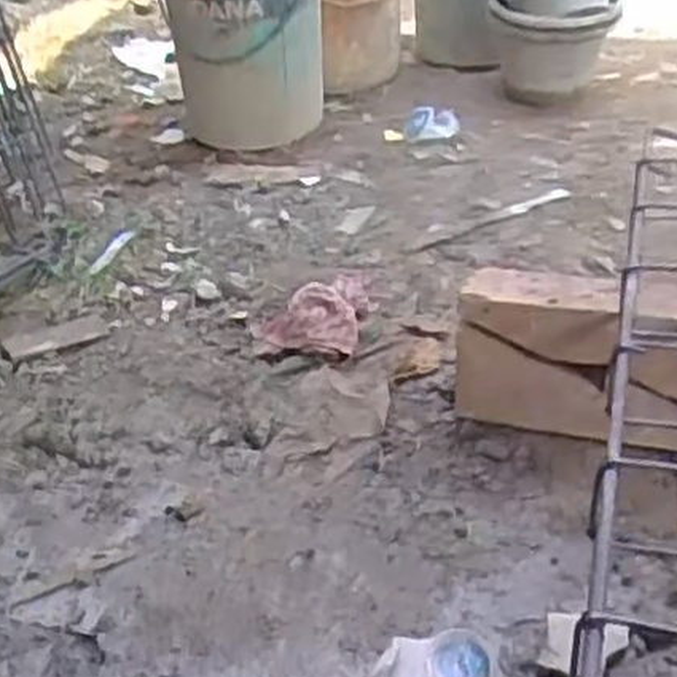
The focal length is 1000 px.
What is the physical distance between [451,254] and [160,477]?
0.563m

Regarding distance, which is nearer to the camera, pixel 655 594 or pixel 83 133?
pixel 655 594

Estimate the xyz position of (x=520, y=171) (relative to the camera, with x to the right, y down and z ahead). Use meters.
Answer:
(0.283, -0.261, 1.593)

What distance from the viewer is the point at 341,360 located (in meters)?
1.152

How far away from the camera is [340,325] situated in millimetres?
1157

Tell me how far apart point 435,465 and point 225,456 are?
0.714ft

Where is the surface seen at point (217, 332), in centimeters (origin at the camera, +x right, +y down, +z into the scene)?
(-14.9, -0.8, 122.9)

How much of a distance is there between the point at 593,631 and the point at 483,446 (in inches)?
19.47

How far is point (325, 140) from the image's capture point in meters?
1.704

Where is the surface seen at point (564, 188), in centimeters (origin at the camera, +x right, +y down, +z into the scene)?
(34.2, -22.7, 154.7)

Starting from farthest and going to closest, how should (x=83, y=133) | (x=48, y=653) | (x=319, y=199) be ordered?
1. (x=83, y=133)
2. (x=319, y=199)
3. (x=48, y=653)

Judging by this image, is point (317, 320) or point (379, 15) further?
point (379, 15)

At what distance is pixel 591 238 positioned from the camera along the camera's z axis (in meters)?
1.379

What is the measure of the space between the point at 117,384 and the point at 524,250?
0.593m

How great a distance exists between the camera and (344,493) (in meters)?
0.982

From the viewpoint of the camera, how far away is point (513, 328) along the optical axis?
982 millimetres

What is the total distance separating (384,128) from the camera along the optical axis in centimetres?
174.8

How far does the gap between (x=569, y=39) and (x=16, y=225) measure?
994mm

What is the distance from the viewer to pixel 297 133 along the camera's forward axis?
175.8 cm

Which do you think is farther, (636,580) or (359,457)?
(359,457)

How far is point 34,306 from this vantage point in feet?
4.301

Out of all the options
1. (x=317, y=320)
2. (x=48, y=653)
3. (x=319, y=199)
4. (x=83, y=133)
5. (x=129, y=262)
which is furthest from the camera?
(x=83, y=133)

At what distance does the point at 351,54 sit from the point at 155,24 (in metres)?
0.528
